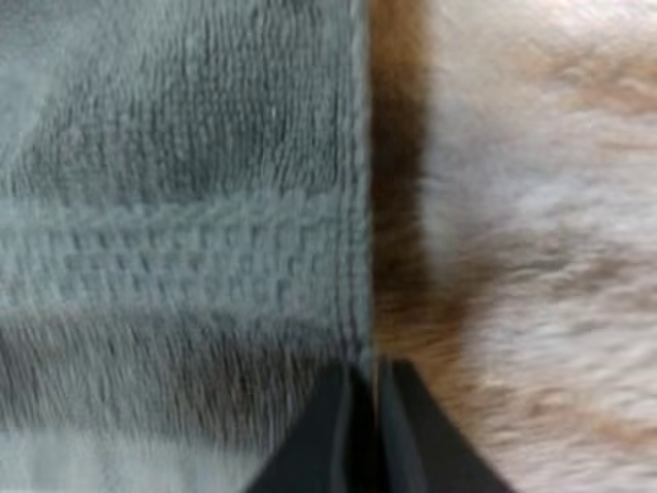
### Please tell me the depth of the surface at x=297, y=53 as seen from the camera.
Approximately 139 millimeters.

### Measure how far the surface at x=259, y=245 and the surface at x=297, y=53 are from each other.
~43 millimeters

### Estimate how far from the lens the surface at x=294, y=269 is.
142 millimeters or so.

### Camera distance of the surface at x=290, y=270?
Its depth is about 142 millimeters.

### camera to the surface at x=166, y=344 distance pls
152 millimeters or so.

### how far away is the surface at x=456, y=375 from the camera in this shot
The camera is 141 millimeters from the surface at x=456, y=375.

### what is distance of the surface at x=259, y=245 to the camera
Somewhere near 143 millimeters.

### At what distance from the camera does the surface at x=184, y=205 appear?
Somewhere near 148 millimeters.

